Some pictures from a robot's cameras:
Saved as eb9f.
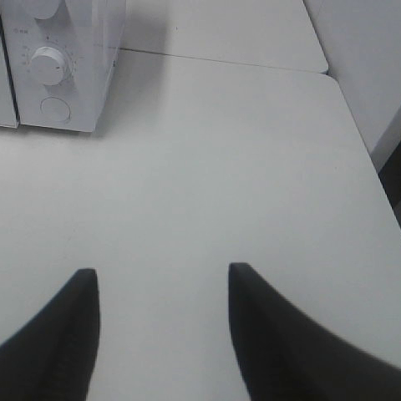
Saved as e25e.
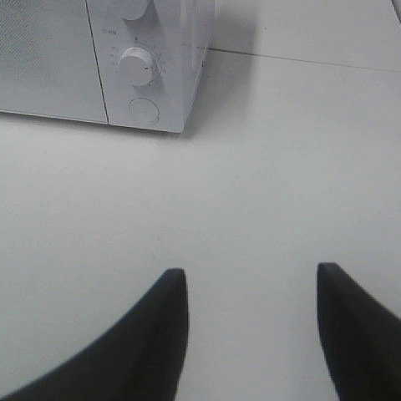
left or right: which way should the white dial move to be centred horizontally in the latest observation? right
